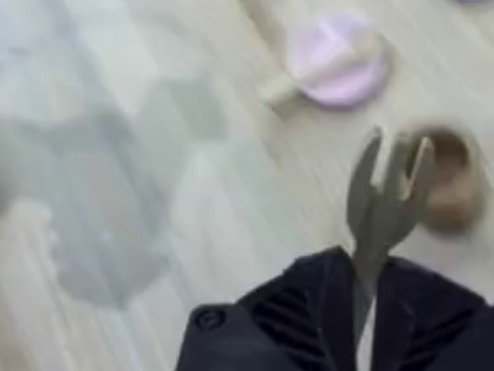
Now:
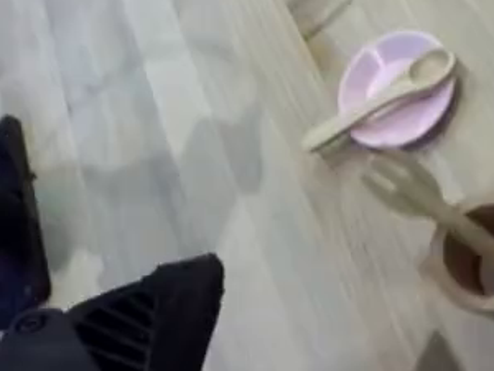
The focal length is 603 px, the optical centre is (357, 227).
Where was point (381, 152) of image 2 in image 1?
[327, 108]
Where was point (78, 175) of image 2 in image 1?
[13, 130]
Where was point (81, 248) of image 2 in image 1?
[21, 196]
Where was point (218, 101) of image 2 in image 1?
[167, 65]
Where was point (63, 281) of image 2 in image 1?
[2, 228]
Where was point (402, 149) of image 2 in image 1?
[348, 105]
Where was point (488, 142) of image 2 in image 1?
[413, 100]
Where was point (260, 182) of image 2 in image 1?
[217, 132]
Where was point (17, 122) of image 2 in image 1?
out of view
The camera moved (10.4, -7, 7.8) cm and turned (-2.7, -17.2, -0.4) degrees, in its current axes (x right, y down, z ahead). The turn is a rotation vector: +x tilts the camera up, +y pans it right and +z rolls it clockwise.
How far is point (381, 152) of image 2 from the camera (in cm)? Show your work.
In image 1: (327, 108)
Lens distortion: small
With the camera's turn undone = (327, 108) rotated by (2.7, 17.2, 0.4) degrees = (513, 74)
Parallax in x = 513 - 381 = 132 px
Pixels from centre = 513 - 357 = 156 px
Depth = (focal length × move right - pixels from centre × move ahead) / parallax = (603 × 10.4 - 156 × 7.8) / 132 = (6271.2 - 1216.8) / 132 = 5054.4 / 132 = 38.3 cm
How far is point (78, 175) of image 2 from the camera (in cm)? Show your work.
In image 1: (13, 130)
Lens distortion: small
With the camera's turn undone = (13, 130) rotated by (2.7, 17.2, 0.4) degrees = (222, 111)
Parallax in x = 222 - 78 = 144 px
Pixels from centre = 222 - 357 = -135 px
Depth = (focal length × move right - pixels from centre × move ahead) / parallax = (603 × 10.4 - (-135) × 7.8) / 144 = (6271.2 - (-1053)) / 144 = 7324.2 / 144 = 50.9 cm
